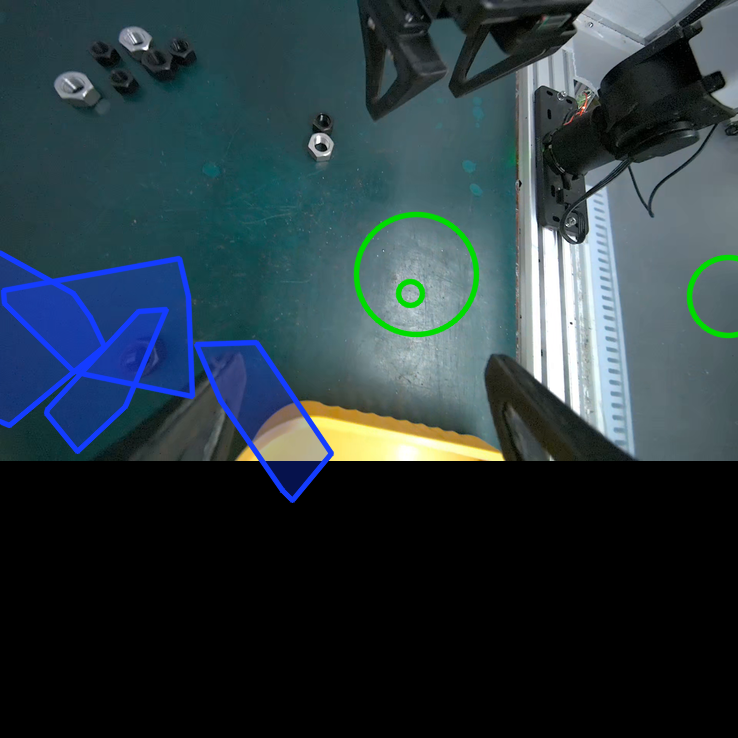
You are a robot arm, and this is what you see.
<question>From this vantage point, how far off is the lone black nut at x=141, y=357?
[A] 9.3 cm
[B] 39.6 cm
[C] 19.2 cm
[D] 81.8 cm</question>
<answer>[C]</answer>
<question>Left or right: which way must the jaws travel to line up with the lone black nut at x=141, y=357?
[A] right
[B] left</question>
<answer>[B]</answer>
